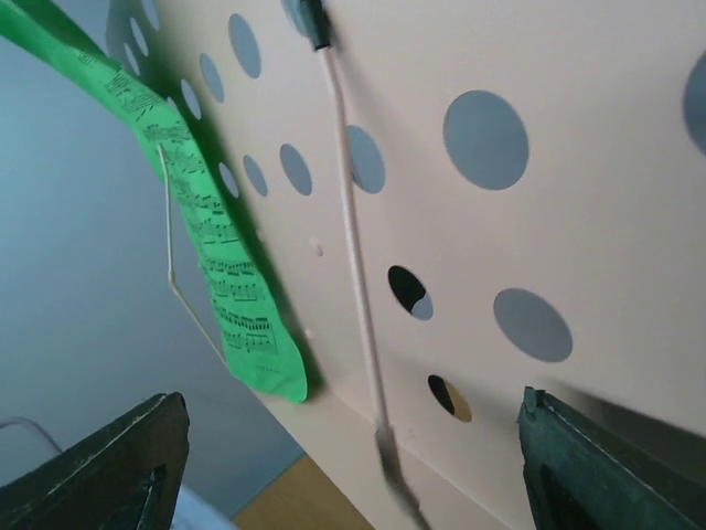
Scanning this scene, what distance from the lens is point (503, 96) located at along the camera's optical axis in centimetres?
7.5

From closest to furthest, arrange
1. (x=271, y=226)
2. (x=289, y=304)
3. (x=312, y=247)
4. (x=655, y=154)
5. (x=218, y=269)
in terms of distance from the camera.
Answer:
(x=655, y=154) → (x=312, y=247) → (x=271, y=226) → (x=289, y=304) → (x=218, y=269)

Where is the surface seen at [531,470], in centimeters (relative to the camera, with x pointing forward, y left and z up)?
(8.8, -3.7, -4.3)

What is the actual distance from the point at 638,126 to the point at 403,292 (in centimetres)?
8.5

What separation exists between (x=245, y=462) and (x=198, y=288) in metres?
0.37

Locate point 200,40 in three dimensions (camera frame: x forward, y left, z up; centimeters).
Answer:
(16.9, 5.9, 8.7)

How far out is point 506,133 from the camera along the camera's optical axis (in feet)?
0.26

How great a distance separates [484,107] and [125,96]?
1.001 ft

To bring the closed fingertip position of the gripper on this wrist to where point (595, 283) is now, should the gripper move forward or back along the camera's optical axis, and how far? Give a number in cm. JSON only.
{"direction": "back", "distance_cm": 1.7}

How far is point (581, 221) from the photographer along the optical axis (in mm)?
74

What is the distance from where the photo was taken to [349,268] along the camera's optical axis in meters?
0.16

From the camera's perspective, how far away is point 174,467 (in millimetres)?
88

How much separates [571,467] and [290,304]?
0.19 meters

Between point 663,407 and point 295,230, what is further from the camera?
point 295,230

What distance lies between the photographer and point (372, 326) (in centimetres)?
16.7

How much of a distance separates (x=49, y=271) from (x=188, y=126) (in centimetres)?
56.3

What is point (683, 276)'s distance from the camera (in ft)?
0.21

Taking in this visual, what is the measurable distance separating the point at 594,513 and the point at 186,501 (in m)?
0.27

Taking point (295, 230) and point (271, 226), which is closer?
point (295, 230)

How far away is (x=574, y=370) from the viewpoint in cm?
9.3

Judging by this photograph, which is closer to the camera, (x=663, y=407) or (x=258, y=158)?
(x=663, y=407)

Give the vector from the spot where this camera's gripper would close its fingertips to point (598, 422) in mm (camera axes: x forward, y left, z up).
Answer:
(0, -55, -2)

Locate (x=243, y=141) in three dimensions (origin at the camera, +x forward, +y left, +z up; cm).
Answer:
(18.4, 4.5, 5.1)

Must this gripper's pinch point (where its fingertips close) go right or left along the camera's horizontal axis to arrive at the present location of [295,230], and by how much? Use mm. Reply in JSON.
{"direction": "left", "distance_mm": 24}

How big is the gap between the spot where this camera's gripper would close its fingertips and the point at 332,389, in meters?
0.18

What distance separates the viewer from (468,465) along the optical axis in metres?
0.16

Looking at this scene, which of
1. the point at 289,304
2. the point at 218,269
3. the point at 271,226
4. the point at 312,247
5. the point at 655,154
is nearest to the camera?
the point at 655,154
